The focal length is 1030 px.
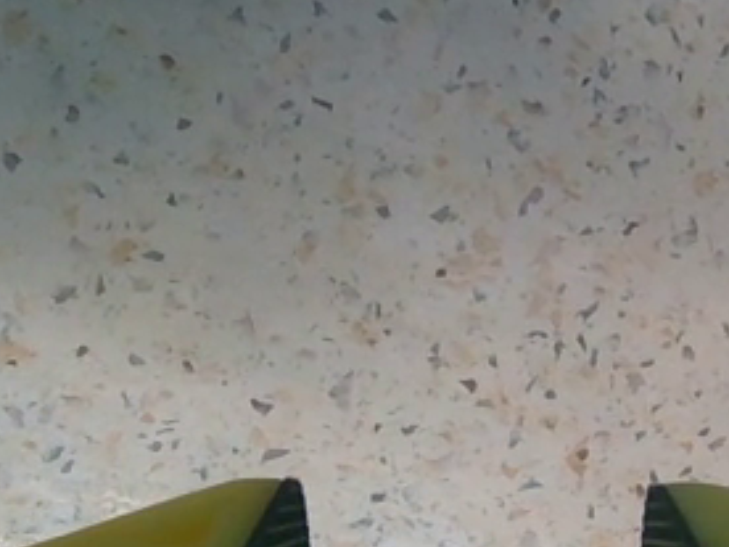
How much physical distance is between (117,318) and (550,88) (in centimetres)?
6.9

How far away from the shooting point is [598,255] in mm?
157

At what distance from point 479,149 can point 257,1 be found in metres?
0.038

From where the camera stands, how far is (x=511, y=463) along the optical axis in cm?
16.3

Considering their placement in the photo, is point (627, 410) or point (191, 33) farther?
point (627, 410)

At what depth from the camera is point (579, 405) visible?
0.163 meters

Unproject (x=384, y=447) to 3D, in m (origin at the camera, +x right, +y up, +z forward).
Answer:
(0.003, -0.026, 0.158)

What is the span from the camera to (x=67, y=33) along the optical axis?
0.134 m

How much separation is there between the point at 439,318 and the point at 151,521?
7.6 cm

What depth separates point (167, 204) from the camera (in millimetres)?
142

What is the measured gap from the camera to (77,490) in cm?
15.0

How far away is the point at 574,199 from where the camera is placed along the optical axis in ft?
0.505

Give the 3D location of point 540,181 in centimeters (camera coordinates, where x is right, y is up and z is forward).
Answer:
(2.6, 1.4, 15.2)

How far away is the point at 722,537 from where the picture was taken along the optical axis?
77 millimetres

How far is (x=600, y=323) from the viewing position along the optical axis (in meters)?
0.160

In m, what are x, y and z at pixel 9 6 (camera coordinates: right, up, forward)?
(-0.045, 0.034, 0.131)

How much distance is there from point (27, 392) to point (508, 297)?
0.069 metres

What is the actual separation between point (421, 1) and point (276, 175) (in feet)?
0.104

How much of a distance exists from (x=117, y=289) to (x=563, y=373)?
68 millimetres

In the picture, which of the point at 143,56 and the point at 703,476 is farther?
the point at 703,476
